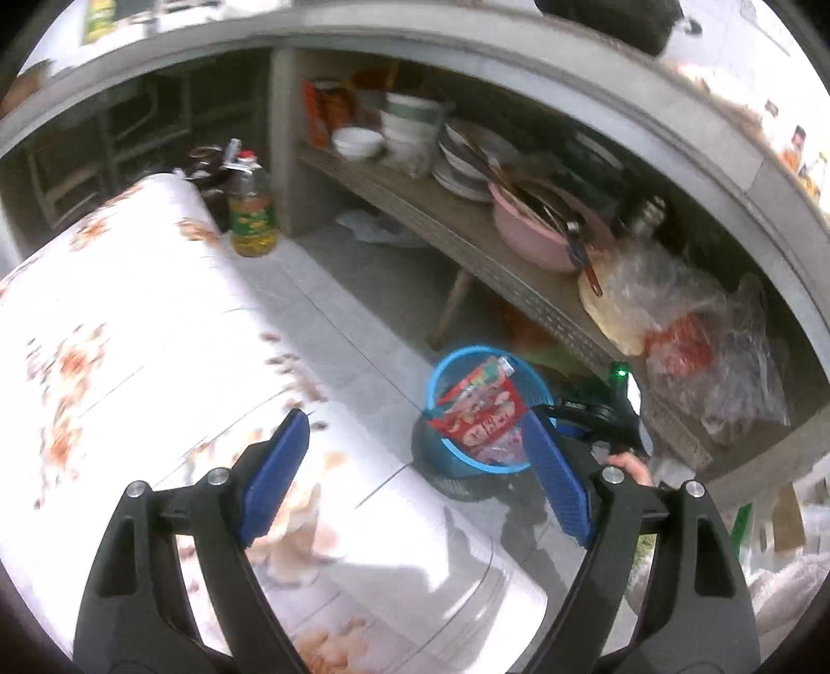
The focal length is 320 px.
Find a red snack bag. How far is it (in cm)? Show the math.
Location: (482, 406)
Opposite edges: (446, 436), (511, 383)
Apparent size = √((511 − 446)² + (436 − 383)²) = 84 px
Physical size ≈ 13.2 cm
Distance = focal length × physical size ÷ apparent size = 320 × 13.2 ÷ 84 = 50.3 cm
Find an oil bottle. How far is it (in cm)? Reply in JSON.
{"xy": [254, 235], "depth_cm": 87.6}
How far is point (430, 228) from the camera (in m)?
0.617
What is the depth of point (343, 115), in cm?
73.5
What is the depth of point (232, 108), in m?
0.920
